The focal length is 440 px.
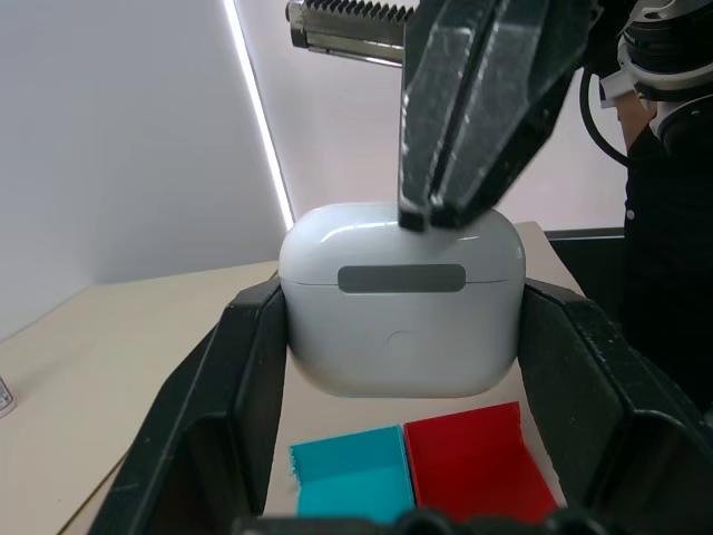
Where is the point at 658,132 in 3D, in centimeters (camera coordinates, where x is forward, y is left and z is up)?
(26.4, -18.5, 8.5)

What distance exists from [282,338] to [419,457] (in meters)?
0.212

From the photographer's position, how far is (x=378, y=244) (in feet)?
0.280

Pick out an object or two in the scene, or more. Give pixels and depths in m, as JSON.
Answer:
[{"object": "closed white case", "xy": [401, 300], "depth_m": 0.088}]

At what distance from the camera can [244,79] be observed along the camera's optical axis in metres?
0.930

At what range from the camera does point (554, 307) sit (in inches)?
3.16

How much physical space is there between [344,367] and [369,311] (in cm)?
1.4

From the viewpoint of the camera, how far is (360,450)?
0.893 feet

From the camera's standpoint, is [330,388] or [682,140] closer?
[330,388]

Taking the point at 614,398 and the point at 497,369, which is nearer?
the point at 614,398

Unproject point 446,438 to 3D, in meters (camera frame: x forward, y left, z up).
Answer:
(0.270, -0.056, -0.104)

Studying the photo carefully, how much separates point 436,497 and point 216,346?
0.734ft

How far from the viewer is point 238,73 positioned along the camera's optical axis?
92.1 centimetres

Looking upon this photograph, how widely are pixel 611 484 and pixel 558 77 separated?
60 mm

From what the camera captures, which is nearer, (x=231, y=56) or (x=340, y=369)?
(x=340, y=369)

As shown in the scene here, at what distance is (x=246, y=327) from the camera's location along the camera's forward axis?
0.077 metres

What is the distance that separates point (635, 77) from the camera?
247 mm

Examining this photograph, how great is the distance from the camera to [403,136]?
6.7 cm
